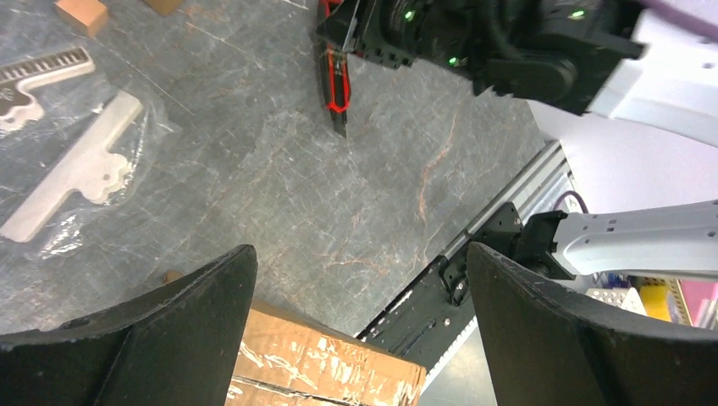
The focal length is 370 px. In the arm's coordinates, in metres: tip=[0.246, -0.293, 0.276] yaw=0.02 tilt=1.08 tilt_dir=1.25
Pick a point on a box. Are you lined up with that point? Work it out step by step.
Box: at (305, 365)
Spot straight below the gripper: (224, 245)
Error right in the picture ≈ 0.020 m
Error up in the picture ≈ -0.078 m
Picture right, in the arm's axes = (cos(yaw), sin(yaw)) = (cos(0.02), sin(0.02)) = (1.000, 0.020)
Picture up, in the arm's axes = (-sin(yaw), cos(yaw)) = (-0.020, 1.000)
Move = error right × picture right + error up × picture up = 0.020 × (1.000, 0.020) + (-0.078) × (-0.020, 1.000) = (0.022, -0.078) m
New position = tip + move = (0.246, -0.293) + (0.022, -0.078) = (0.268, -0.371) m
Length of the move = √(0.022² + (-0.078)²) = 0.081 m
Lined up (within 0.02 m)? 0.081 ≥ 0.02, so no
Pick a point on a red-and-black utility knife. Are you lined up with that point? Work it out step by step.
Red-and-black utility knife: at (330, 88)
Spot straight below the gripper: (224, 245)
Error right in the picture ≈ 0.106 m
Error up in the picture ≈ 0.180 m
Picture right, in the arm's axes = (cos(yaw), sin(yaw)) = (cos(0.02), sin(0.02)) = (1.000, 0.020)
Picture up, in the arm's axes = (-sin(yaw), cos(yaw)) = (-0.020, 1.000)
Move = error right × picture right + error up × picture up = 0.106 × (1.000, 0.020) + 0.180 × (-0.020, 1.000) = (0.102, 0.182) m
New position = tip + move = (0.246, -0.293) + (0.102, 0.182) = (0.348, -0.111) m
Length of the move = √(0.102² + 0.182²) = 0.209 m
Lined up (within 0.02 m)? 0.209 ≥ 0.02, so no
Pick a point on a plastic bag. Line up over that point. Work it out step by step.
Plastic bag: at (38, 147)
Spot straight below the gripper: (224, 245)
Error right in the picture ≈ -0.150 m
Error up in the picture ≈ 0.081 m
Picture right, in the arm's axes = (cos(yaw), sin(yaw)) = (cos(0.02), sin(0.02)) = (1.000, 0.020)
Picture up, in the arm's axes = (-sin(yaw), cos(yaw)) = (-0.020, 1.000)
Move = error right × picture right + error up × picture up = -0.150 × (1.000, 0.020) + 0.081 × (-0.020, 1.000) = (-0.152, 0.078) m
New position = tip + move = (0.246, -0.293) + (-0.152, 0.078) = (0.094, -0.215) m
Length of the move = √((-0.152)² + 0.078²) = 0.171 m
Lined up to begin with (within 0.02 m)? 0.171 ≥ 0.02, so no
